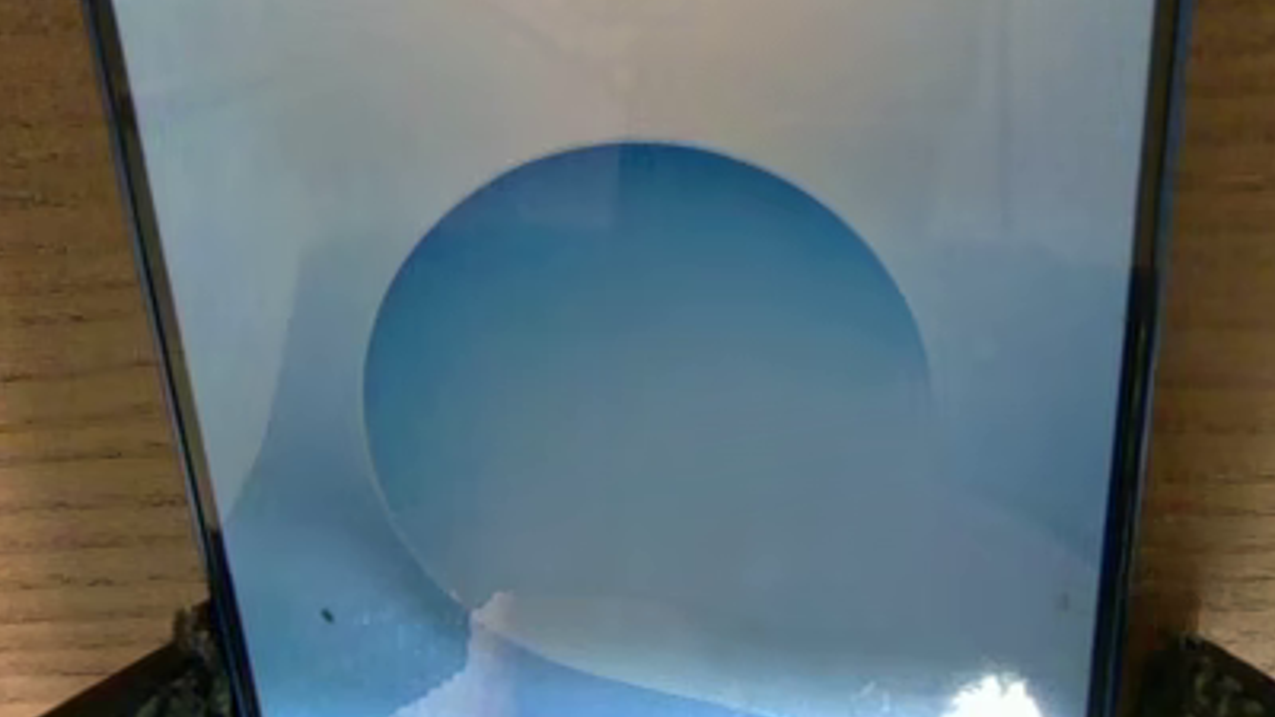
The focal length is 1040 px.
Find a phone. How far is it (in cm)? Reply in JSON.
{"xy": [642, 58], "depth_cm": 7.3}
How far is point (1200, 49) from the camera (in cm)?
7.8
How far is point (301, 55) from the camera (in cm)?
7.5
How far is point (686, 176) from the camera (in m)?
0.076
